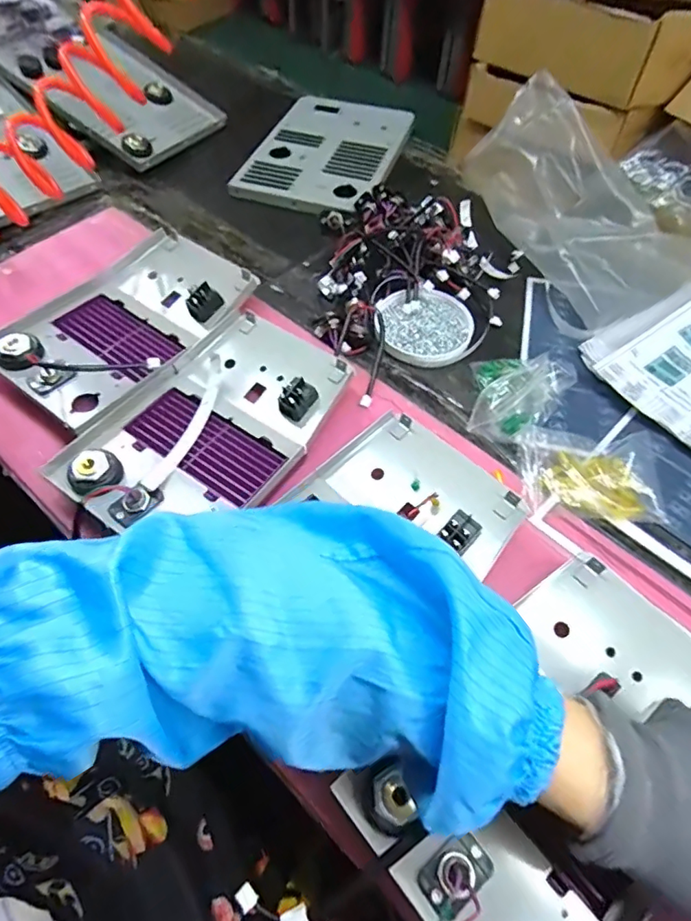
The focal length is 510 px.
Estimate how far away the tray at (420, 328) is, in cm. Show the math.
Edge pixels: (383, 327), (474, 327)
Actual size ≈ 9.1 cm
Size in pixels = 474 − 383 = 91 px
Depth = focal length × actual size / size in pixels = 510 × 9.1 / 91 = 51.0 cm
